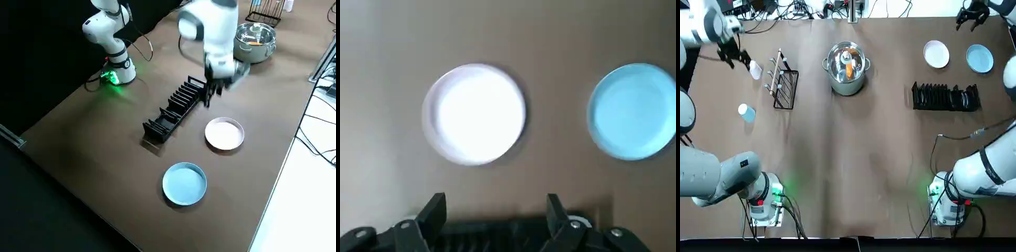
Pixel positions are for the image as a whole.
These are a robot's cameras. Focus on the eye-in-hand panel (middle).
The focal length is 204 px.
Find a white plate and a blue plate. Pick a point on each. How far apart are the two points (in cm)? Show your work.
White plate: pixel (475, 112), depth ≈ 40.3 cm
Blue plate: pixel (633, 118), depth ≈ 41.3 cm
Difference in the image plane ≈ 32.1 cm
Depth difference = 41.3 − 40.3 = 1.0 cm
Total distance = √(difference in the image plane² + depth difference²) = √(32.1² + 1.0²) = 32.1 cm
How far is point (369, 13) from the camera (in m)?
0.381
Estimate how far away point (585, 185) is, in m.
0.424
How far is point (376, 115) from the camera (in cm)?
39.8
